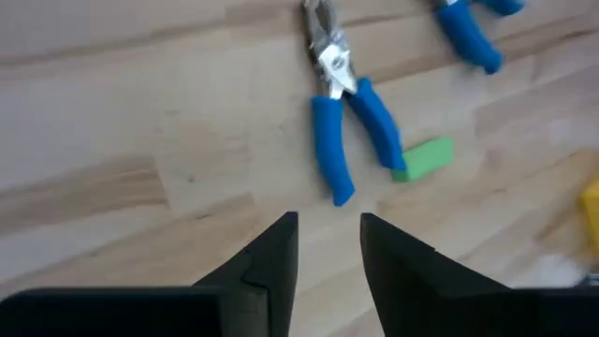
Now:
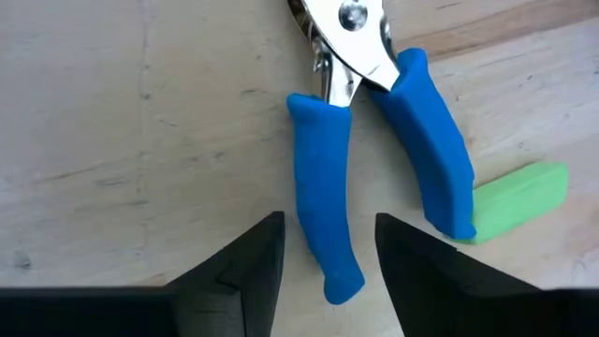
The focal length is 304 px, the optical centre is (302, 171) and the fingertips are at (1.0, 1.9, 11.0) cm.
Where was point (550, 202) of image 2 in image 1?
[446, 158]
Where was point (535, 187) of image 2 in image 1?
[436, 150]
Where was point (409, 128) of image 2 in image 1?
[365, 113]
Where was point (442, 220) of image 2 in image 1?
[387, 160]
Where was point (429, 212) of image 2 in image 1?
[381, 157]
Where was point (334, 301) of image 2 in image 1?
[338, 204]
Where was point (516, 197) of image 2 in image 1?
[426, 154]
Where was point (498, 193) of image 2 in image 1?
[416, 152]
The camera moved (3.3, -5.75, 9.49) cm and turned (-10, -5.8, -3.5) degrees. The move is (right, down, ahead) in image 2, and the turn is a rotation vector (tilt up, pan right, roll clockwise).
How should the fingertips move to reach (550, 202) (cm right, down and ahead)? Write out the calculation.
In image 1: (446, 158)
Lens distortion: small
Without the rotation = (446, 158) rotated by (10, 5.8, 3.5) degrees = (492, 112)
Parallax in y = 112 - 202 = -90 px
Pixels from centre = 112 - 171 = -59 px
Depth = (focal length × move down - pixels from centre × move ahead) / parallax = (304 × (-5.75) - (-59) × 9.49) / (-90) = (-1748 - (-559.91)) / (-90) = -1188.09 / (-90) = 13.2 cm
Right of the camera ≈ 11.0 cm
Down from the camera ≈ 1.4 cm
Offset = (right, down, depth) - fingertips = (11.0, 1.4, 13.2) - (1.0, 1.9, 11.0) = (10.0, -0.5, 2.2) cm
Between the fingers? no
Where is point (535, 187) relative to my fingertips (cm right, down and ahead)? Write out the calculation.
In image 1: (436, 150)
Lens distortion: small
Without the rotation = (436, 150) rotated by (10, 5.8, 3.5) degrees = (482, 103)
Parallax in y = 103 - 187 = -84 px
Pixels from centre = 103 - 171 = -68 px
Depth = (focal length × move down - pixels from centre × move ahead) / parallax = (304 × (-5.75) - (-68) × 9.49) / (-84) = (-1748 - (-645.32)) / (-84) = -1102.68 / (-84) = 13.1 cm
Right of the camera ≈ 10.2 cm
Down from the camera ≈ 0.7 cm
Offset = (right, down, depth) - fingertips = (10.2, 0.7, 13.1) - (1.0, 1.9, 11.0) = (9.2, -1.2, 2.1) cm
Between the fingers? no
